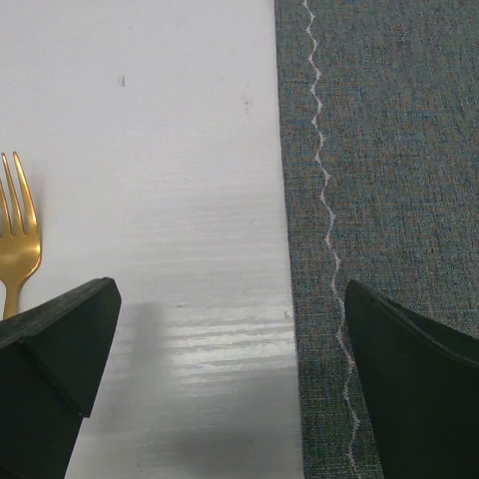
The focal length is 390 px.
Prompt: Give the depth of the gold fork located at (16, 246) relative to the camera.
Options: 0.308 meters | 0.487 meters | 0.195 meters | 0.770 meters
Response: 0.195 meters

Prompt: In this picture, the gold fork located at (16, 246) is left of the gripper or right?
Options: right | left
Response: left

